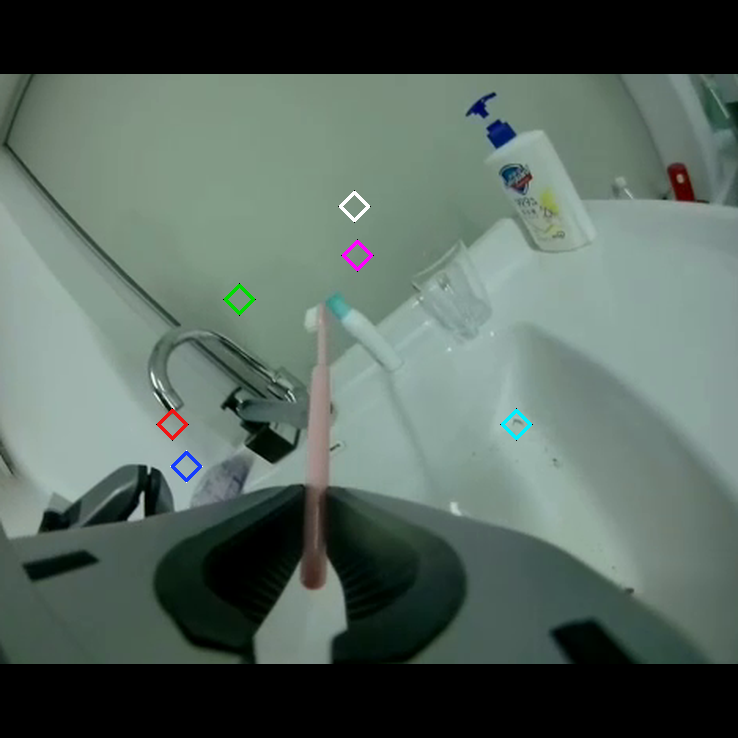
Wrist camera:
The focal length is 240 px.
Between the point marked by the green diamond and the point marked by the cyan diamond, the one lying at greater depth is the point marked by the green diamond.
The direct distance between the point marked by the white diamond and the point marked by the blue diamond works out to 81 cm.
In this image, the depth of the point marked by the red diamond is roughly 46 cm.
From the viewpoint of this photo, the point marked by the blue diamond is 53 cm away.
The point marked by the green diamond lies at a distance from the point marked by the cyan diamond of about 61 cm.
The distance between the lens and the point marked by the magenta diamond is 50 cm.
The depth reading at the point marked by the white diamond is 45 cm.
